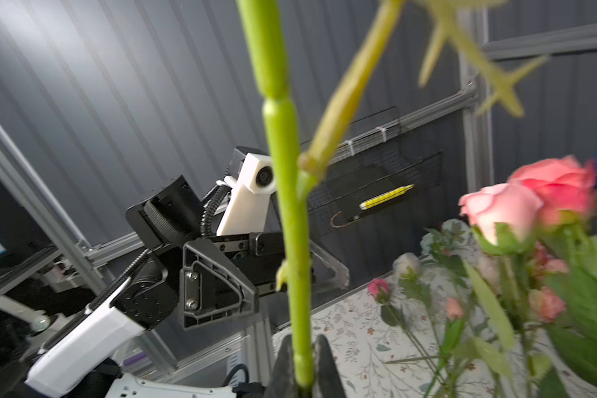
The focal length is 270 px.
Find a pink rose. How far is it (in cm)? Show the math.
Location: (561, 182)
Opposite edges: (547, 159), (561, 210)
Size in the image = √((561 − 547)² + (210 − 159)²) = 53 px
Real size ≈ 4.3 cm
Depth = focal length × real size / size in the image = 270 × 4.3 / 53 = 21.9 cm
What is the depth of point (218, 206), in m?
0.291
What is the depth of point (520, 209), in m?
0.220
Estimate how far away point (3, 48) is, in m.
0.474
